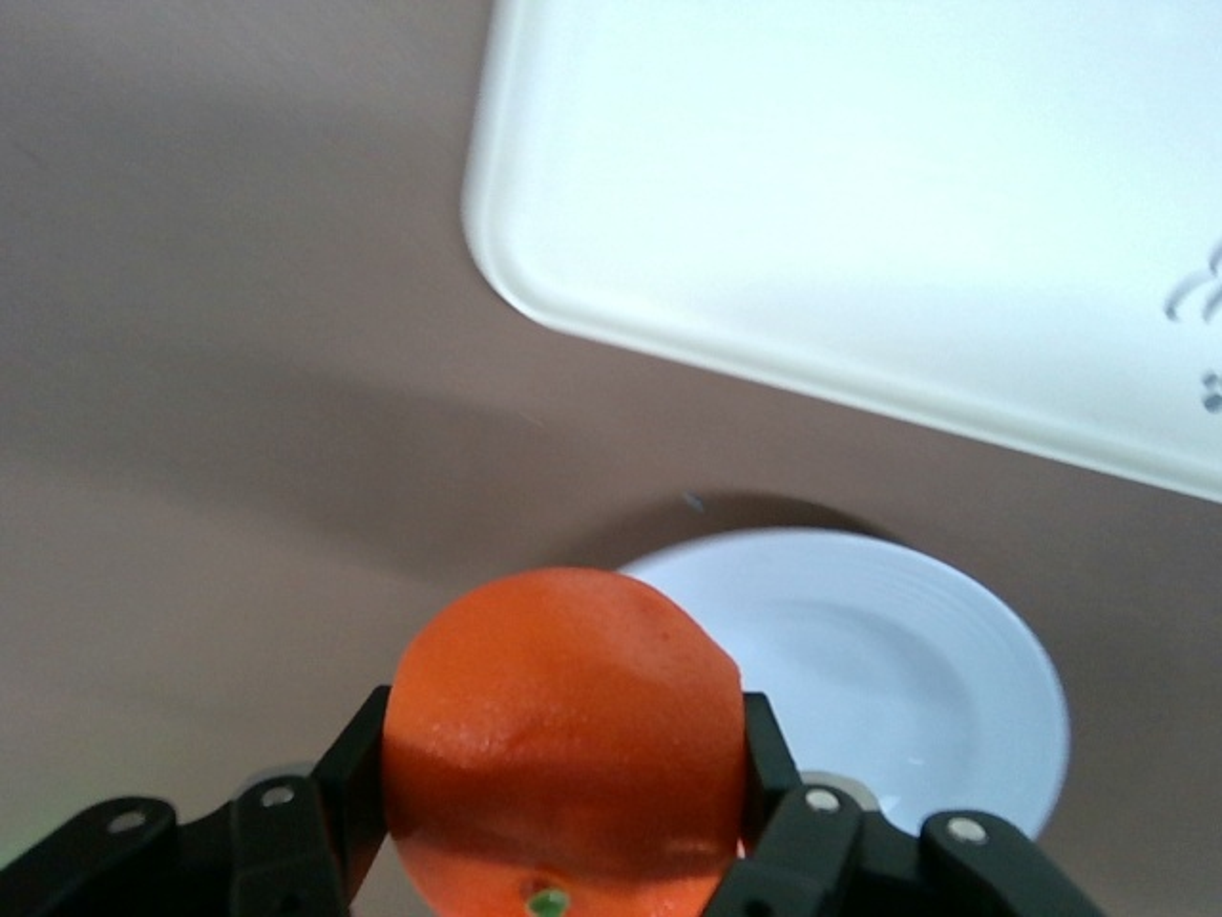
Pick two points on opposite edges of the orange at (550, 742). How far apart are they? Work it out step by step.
True size ≈ 6.5 cm
Endpoints: (380, 742), (745, 742)
Size in the image = 745 − 380 = 365 px
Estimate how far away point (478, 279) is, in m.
0.26
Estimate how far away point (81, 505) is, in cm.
29.7
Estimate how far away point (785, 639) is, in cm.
29.6
